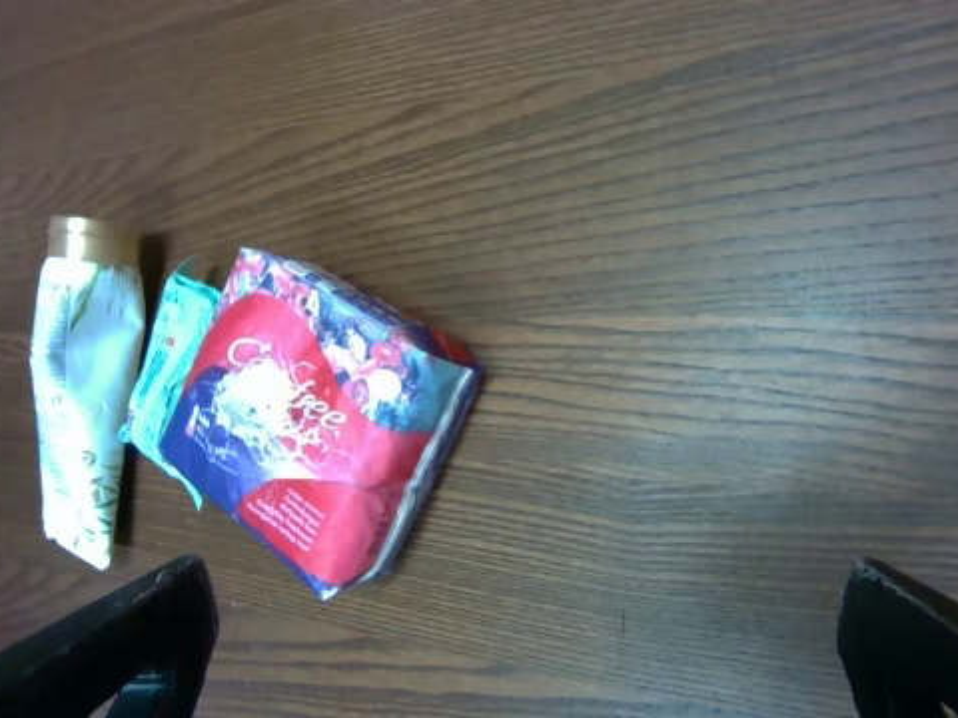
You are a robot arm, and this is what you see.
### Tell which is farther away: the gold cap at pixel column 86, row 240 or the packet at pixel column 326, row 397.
the gold cap

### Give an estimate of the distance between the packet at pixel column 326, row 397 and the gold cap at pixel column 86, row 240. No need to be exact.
9 inches

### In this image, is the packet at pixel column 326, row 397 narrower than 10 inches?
yes

